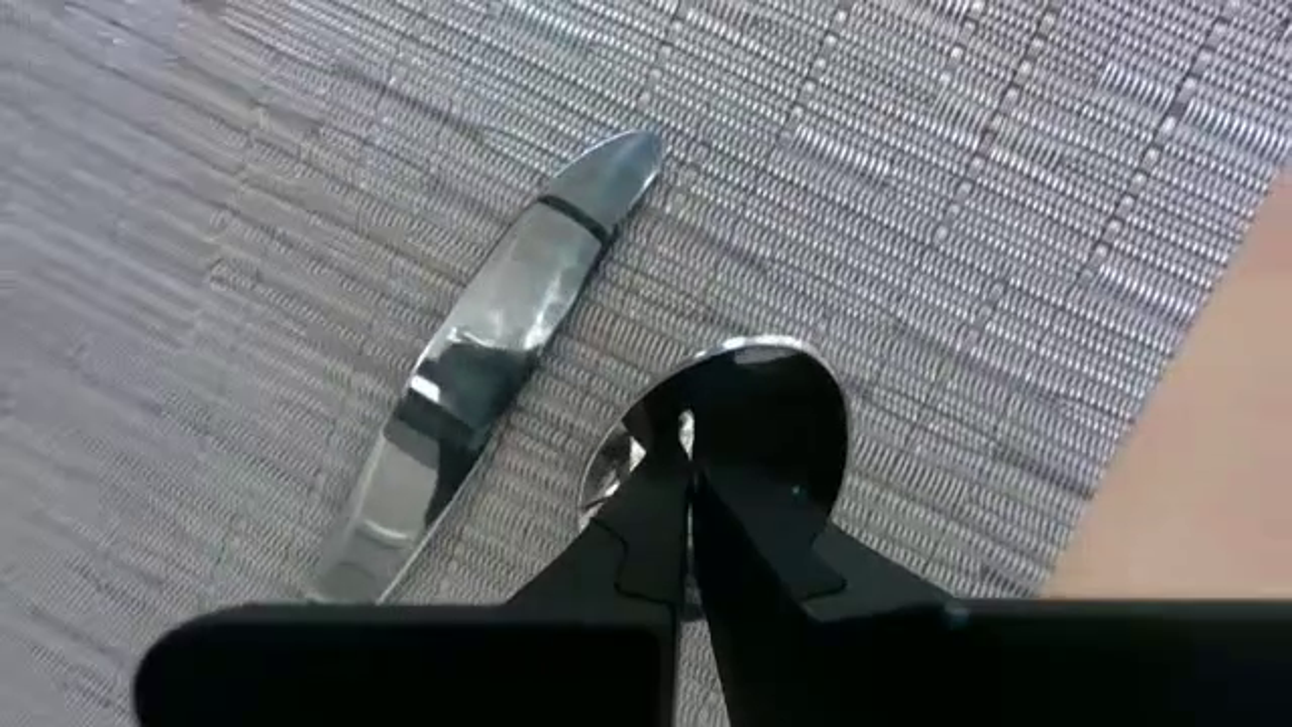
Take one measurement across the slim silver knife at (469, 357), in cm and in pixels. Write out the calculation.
Physical size ~ 1.8 cm
Edge pixels: (435, 335), (517, 387)
Apparent size = sqrt((517 - 435)**2 + (387 - 335)**2) = 97 px
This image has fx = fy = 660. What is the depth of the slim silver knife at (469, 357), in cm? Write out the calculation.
Distance = focal length * physical size / apparent size = 660 * 1.8 / 97 = 12.2 cm
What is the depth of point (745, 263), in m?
0.114
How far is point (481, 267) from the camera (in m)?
0.119
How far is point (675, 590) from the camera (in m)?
0.062
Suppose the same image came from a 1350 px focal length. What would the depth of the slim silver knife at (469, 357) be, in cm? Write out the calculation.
Distance = focal length * physical size / apparent size = 1350 * 1.8 / 97 = 25.1 cm
